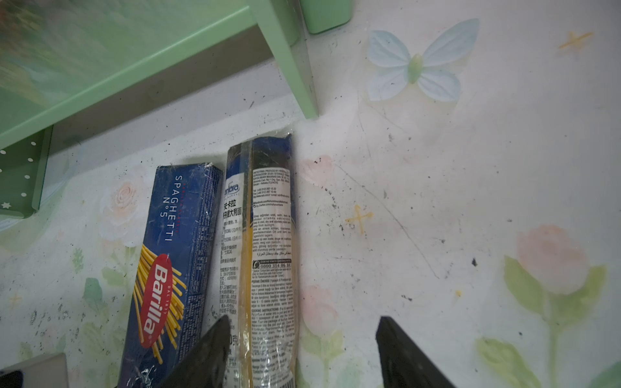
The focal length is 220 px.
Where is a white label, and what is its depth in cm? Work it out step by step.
Location: (272, 279)
Opposite edges: (251, 278), (292, 277)
Span in pixels = √((292 - 251)² + (278 - 277)²) = 41 px
True span ≈ 3.5 cm
Depth = focal length × true span / span in pixels = 220 × 3.5 / 41 = 18.8 cm
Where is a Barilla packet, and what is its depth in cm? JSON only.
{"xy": [162, 336], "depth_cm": 21.2}
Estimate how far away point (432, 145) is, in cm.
19.9
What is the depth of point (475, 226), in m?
0.177
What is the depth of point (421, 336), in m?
0.174
